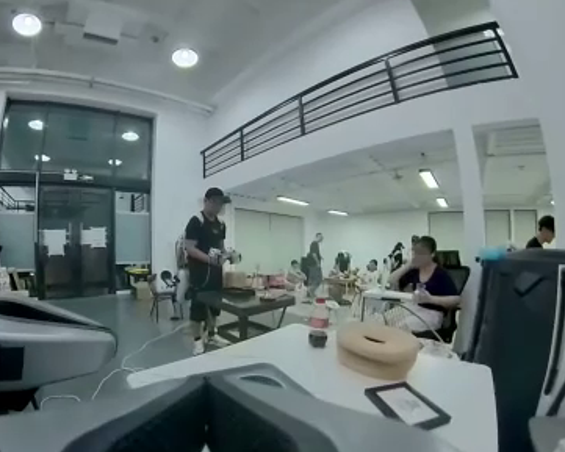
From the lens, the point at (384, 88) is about three hundred nine centimetres away.
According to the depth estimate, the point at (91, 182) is four hundred four centimetres from the camera.
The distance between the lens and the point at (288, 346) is seventy centimetres.
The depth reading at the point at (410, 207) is five hundred ninety-three centimetres.
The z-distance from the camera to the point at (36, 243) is three hundred three centimetres.
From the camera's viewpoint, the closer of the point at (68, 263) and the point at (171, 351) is the point at (171, 351).
